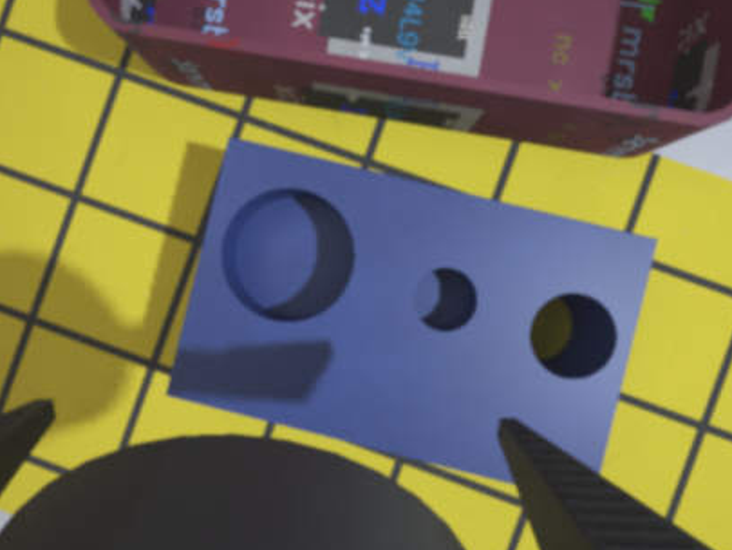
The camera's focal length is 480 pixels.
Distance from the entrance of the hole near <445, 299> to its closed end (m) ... 0.016 meters
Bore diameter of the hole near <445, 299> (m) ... 0.024 meters
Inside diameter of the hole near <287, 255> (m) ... 0.050 meters
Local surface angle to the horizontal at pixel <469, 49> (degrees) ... 0°
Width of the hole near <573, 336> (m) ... 0.032 meters
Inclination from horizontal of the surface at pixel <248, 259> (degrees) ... 0°
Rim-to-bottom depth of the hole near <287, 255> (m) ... 0.022 meters
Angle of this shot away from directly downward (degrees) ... 1°
